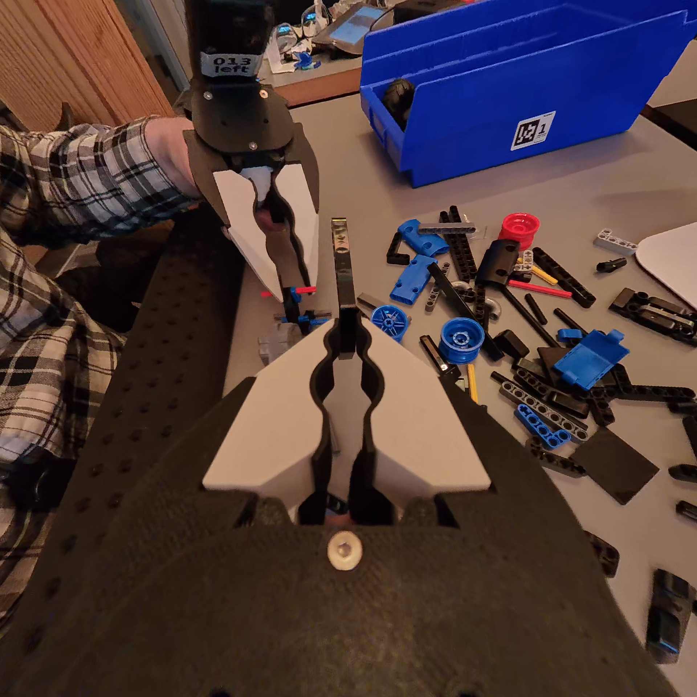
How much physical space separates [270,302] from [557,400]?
25.1 centimetres

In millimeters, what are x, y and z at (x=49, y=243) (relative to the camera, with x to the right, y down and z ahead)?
(-363, -128, 355)

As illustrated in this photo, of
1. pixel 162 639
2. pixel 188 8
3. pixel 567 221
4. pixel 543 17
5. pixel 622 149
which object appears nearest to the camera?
pixel 162 639

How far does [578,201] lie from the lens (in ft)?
0.979

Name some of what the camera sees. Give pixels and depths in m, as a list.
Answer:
- red wheel [518,228]: 0.273 m
- long black beam [343,271]: 0.149 m
- blue bin [490,143]: 0.326 m

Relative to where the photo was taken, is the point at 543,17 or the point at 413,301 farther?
the point at 543,17

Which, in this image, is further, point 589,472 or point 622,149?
point 622,149

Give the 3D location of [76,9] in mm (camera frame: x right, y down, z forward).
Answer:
(-378, -472, 407)

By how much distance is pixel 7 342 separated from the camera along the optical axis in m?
0.212

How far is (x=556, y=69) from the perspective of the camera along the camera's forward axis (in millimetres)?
275

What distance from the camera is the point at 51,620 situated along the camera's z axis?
16.1cm

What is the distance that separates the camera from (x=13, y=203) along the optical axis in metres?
0.293

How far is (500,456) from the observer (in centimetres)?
7.0

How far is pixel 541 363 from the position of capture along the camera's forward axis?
8.43 inches

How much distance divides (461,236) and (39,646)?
0.410 m

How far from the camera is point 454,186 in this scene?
0.345 meters

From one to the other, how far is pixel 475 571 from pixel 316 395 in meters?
0.055

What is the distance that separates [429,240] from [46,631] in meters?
0.380
